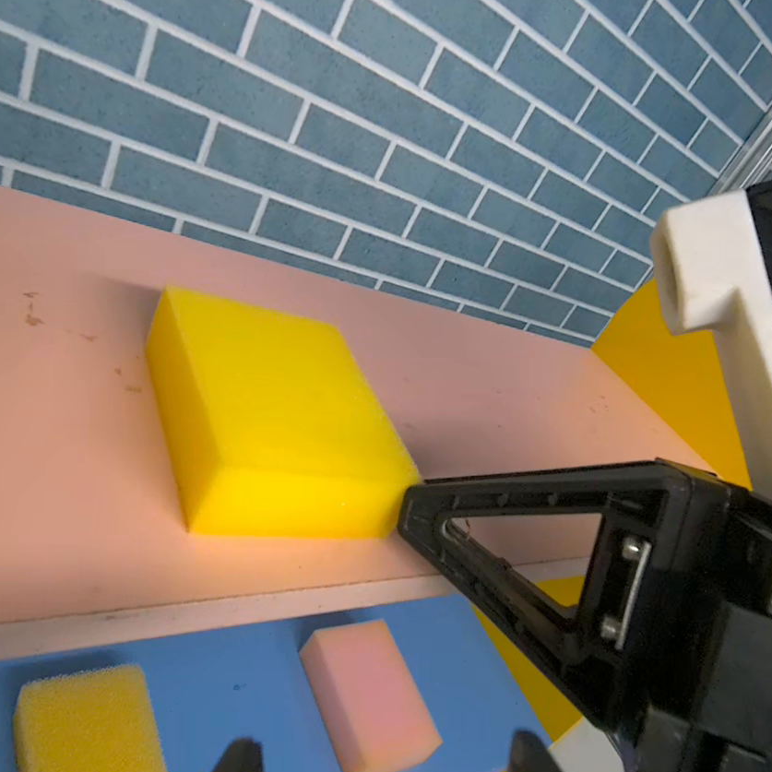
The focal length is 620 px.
Q1. Advising a photographer using on-camera flash on two matching objects: which risks being underexposed, the pink sponge at column 368, row 698 or the yellow sponge at column 288, row 456?
A1. The pink sponge.

Q2. Moving straight at a fixed speed, which of the pink sponge at column 368, row 698 or the yellow sponge at column 288, row 456 would take the camera fewer seconds to touch?
A2. The yellow sponge.

